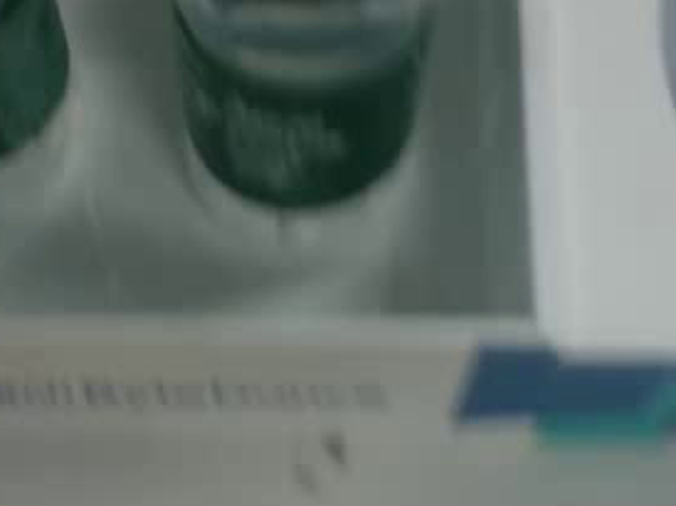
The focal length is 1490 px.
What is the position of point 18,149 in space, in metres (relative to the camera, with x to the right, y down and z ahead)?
(-0.085, -0.028, 0.395)

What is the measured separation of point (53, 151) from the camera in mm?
413

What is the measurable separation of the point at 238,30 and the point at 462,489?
0.15 metres

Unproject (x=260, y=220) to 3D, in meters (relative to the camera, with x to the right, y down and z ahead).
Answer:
(-0.021, -0.009, 0.400)

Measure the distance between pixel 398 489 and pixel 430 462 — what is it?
1.2 cm

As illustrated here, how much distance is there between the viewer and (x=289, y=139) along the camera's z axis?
1.152 feet

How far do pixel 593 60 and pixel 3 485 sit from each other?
188 millimetres

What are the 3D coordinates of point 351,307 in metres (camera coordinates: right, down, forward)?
(0.004, 0.015, 0.416)

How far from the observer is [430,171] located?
433 mm

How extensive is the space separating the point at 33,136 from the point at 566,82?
13.9 centimetres

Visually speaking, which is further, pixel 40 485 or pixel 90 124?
pixel 90 124

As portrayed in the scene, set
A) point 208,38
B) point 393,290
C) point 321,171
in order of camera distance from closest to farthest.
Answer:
point 208,38
point 321,171
point 393,290

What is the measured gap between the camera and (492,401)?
1.209 ft

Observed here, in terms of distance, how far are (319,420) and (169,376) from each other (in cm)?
5.0

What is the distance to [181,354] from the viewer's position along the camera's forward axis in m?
0.34

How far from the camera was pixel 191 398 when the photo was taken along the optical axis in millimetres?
367

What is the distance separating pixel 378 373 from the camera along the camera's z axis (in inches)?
13.74

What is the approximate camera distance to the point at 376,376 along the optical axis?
13.81 inches

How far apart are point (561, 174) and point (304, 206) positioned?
0.225 feet

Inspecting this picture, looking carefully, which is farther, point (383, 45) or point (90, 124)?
point (90, 124)

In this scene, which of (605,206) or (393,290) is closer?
(605,206)

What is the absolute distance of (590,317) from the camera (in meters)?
0.34

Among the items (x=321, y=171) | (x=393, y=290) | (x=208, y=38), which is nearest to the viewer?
(x=208, y=38)
